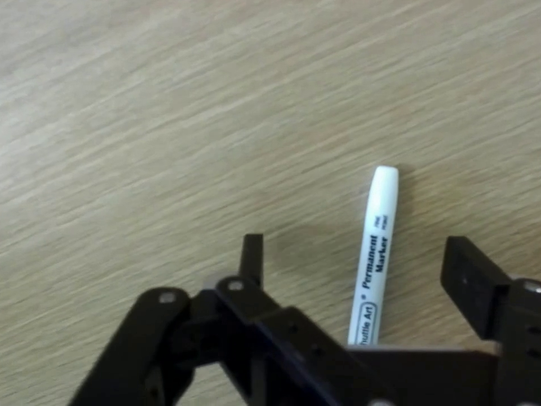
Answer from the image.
What distance separates the point at (230, 94) from the pen at pixel (375, 257) in inches?
3

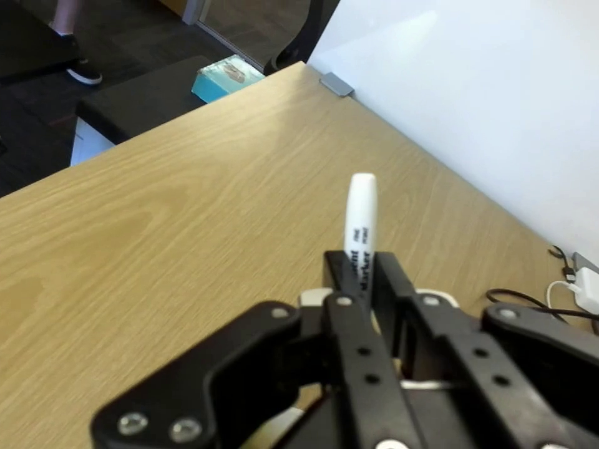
What distance separates the point at (461, 133) from the pen at pixel (360, 215) in inches?
29

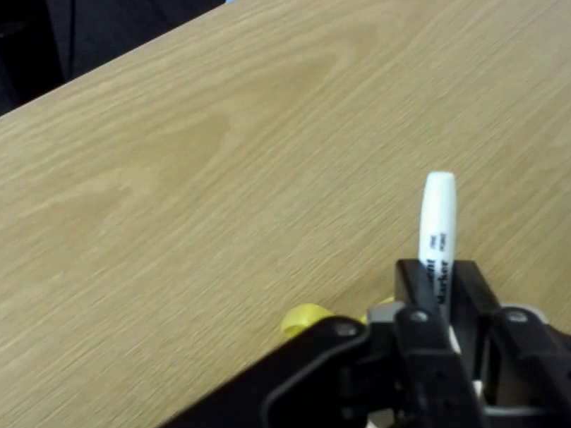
What distance separates the pen at pixel (439, 215) from the point at (191, 102) in inches?
13

